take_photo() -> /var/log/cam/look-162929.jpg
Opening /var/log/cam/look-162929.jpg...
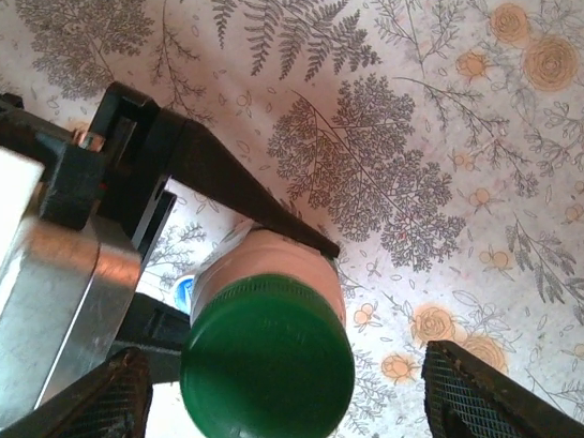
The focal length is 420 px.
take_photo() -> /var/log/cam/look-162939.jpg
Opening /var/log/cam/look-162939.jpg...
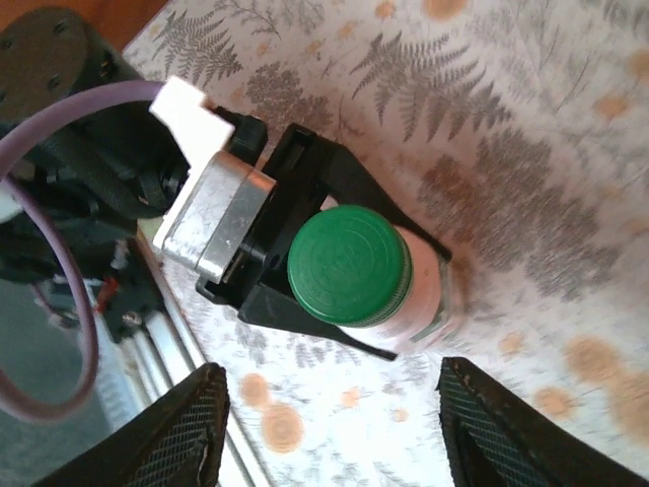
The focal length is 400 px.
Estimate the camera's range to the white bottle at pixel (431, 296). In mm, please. 162
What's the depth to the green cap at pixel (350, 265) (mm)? 127
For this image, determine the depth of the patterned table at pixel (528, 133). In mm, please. 311
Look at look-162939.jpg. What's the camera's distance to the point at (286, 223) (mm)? 194
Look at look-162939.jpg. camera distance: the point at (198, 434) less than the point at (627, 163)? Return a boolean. True
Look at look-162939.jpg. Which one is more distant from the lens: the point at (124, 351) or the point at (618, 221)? point at (124, 351)
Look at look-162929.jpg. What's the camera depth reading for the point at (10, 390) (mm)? 75
